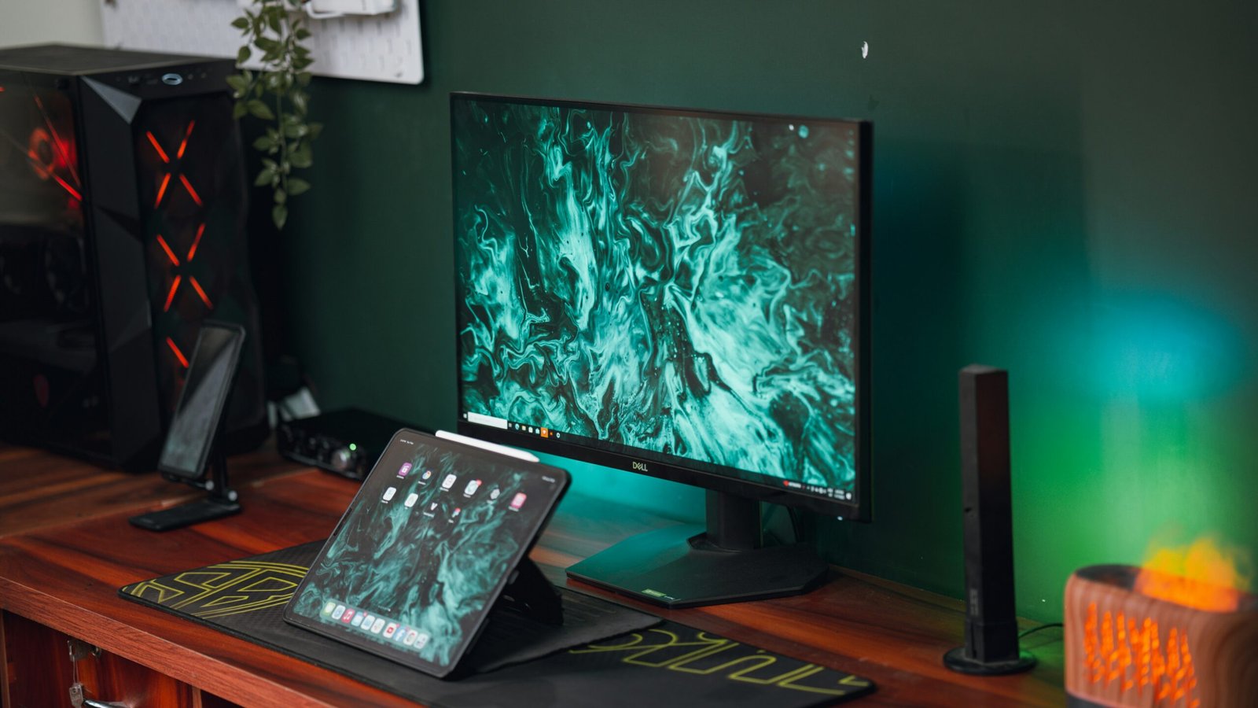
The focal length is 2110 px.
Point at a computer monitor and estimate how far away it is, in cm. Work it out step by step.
Location: (670, 316)
Endpoints: (553, 101), (813, 584)
Span in pixels = sqrt((813 - 553)**2 + (584 - 101)**2) = 549 px
Actual span ~ 47.7 cm
Depth = focal length * actual span / span in pixels = 2110 * 47.7 / 549 = 183.3 cm
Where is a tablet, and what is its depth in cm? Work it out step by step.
Location: (425, 551)
Endpoints: (330, 636), (524, 460)
Span in pixels = sqrt((524 - 330)**2 + (636 - 460)**2) = 262 px
Actual span ~ 21.6 cm
Depth = focal length * actual span / span in pixels = 2110 * 21.6 / 262 = 174.0 cm
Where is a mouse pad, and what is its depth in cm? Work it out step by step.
Location: (515, 661)
Endpoints: (119, 592), (861, 693)
Span in pixels = sqrt((861 - 119)**2 + (693 - 592)**2) = 749 px
Actual span ~ 60.3 cm
Depth = focal length * actual span / span in pixels = 2110 * 60.3 / 749 = 169.9 cm
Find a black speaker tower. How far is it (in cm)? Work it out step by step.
Location: (987, 528)
Endpoints: (981, 366), (991, 674)
Span in pixels = sqrt((991 - 981)**2 + (674 - 366)**2) = 308 px
Actual span ~ 24.1 cm
Depth = focal length * actual span / span in pixels = 2110 * 24.1 / 308 = 165.1 cm
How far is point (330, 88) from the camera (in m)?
2.355
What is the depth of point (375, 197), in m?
2.340
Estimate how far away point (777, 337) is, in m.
1.753
